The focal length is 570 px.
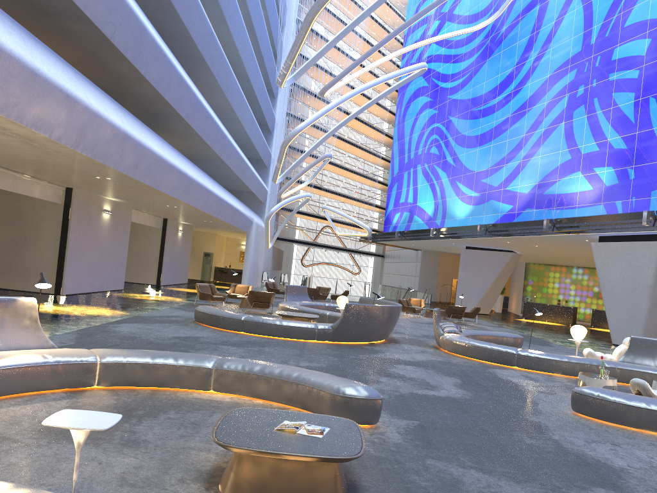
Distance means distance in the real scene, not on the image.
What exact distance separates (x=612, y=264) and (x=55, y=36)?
66.2 ft

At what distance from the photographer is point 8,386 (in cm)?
590

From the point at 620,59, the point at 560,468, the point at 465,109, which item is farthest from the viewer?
the point at 465,109

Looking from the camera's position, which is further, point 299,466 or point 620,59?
point 620,59

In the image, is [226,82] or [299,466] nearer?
[299,466]

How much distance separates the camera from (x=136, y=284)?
2833 centimetres

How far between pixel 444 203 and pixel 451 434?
1171 inches

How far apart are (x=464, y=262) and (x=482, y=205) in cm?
566

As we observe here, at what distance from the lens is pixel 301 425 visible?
15.2 feet

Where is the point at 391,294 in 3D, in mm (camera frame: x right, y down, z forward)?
(6371, 2924, 57323)

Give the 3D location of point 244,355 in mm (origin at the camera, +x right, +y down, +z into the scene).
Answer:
(-1519, 1621, 10319)

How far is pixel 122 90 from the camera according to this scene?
59.8 feet

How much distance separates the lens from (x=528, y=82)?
92.4ft

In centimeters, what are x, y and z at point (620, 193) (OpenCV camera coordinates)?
(1121, -278, 2182)

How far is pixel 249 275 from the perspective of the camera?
114 ft

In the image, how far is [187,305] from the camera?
19319mm

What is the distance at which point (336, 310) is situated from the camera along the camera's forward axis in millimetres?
21822

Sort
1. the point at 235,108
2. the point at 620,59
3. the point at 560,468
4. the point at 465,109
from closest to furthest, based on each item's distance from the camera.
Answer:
1. the point at 560,468
2. the point at 620,59
3. the point at 235,108
4. the point at 465,109

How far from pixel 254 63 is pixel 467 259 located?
1727cm

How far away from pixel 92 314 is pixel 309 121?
50.0ft

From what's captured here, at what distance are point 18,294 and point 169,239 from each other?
12848mm

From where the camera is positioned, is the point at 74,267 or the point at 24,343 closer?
the point at 24,343

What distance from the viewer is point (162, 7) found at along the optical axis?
17488 mm
